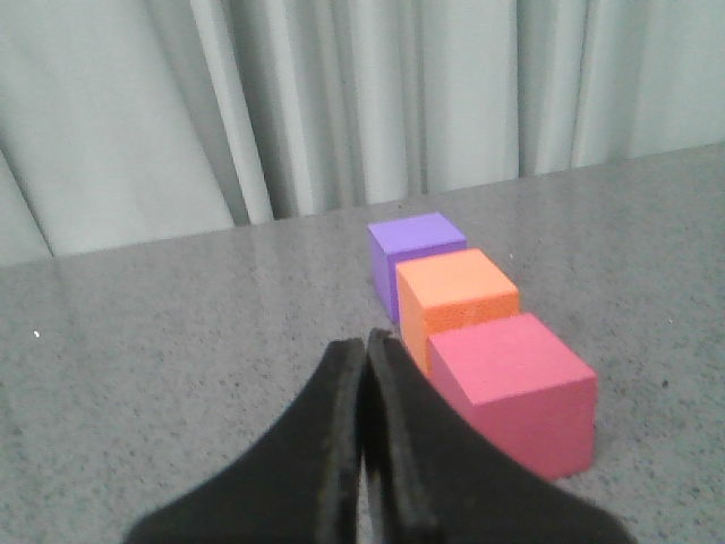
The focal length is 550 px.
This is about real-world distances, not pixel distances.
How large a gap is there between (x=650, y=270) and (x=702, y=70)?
0.395 metres

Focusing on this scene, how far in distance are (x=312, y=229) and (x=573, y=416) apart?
1.303 feet

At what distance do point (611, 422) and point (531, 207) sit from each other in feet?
1.072

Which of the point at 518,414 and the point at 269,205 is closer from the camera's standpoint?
the point at 518,414

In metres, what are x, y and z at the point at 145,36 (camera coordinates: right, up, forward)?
(-0.217, 0.209, 0.558)

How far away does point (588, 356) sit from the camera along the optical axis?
355mm

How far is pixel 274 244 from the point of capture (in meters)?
0.582

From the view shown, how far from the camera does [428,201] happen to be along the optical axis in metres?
0.650

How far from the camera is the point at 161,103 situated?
0.581m

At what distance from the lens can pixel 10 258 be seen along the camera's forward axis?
0.608m

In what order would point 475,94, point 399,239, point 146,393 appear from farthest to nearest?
1. point 475,94
2. point 399,239
3. point 146,393

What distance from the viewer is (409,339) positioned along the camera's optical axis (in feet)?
1.235

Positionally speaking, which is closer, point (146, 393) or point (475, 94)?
point (146, 393)

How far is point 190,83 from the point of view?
0.604 metres

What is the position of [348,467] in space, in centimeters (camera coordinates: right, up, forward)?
(-0.2, -3.0, 7.7)

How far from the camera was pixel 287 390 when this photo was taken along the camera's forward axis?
360 millimetres

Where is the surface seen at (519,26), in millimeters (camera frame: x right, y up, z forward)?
(177, 250, 636)

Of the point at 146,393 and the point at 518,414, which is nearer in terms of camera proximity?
the point at 518,414

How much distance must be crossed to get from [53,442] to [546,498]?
0.358 meters

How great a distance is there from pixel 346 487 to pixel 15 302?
55.8 centimetres

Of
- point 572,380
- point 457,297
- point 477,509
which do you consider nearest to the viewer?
point 477,509

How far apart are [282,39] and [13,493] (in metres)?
0.468

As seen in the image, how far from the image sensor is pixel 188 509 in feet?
0.196
